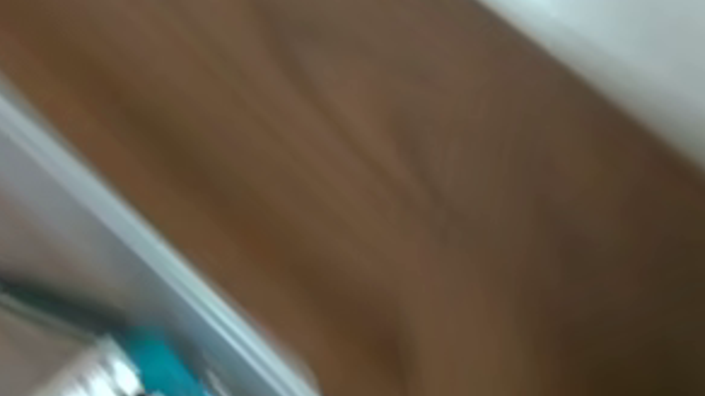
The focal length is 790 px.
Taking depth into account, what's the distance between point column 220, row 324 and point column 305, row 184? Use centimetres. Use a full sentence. The estimated distance from point column 305, row 184 to point column 220, row 324 is 8.4 cm.
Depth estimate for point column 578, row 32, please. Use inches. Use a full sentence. Point column 578, row 32 is at a depth of 17.7 in.
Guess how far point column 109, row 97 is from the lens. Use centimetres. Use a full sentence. The distance from the camera to point column 109, row 97 is 40.9 cm.
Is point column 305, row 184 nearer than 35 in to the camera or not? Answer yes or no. yes
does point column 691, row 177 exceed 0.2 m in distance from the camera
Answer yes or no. yes
